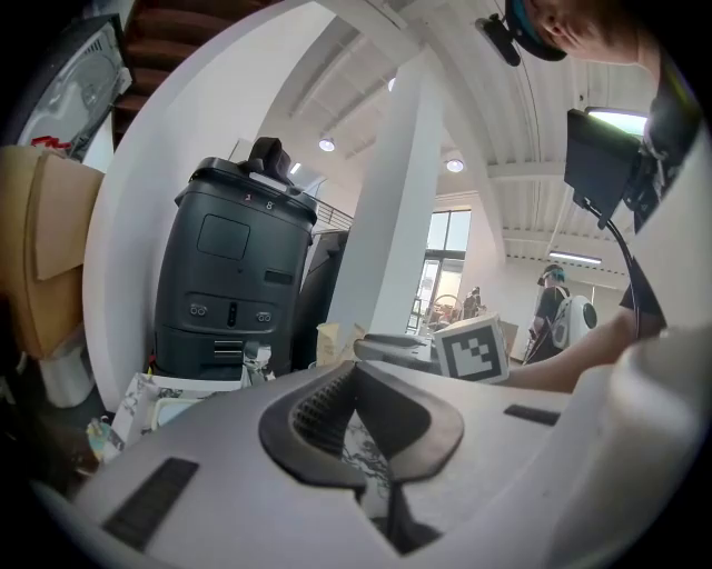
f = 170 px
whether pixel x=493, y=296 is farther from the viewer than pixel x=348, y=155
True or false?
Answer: False.
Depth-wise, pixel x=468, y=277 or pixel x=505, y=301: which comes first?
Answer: It looks like pixel x=505, y=301 is nearer.
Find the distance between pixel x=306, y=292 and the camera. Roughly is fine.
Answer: Somewhere near 1.0 metres.
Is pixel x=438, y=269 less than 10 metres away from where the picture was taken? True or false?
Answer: True.
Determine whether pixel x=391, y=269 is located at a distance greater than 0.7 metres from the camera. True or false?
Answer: False.
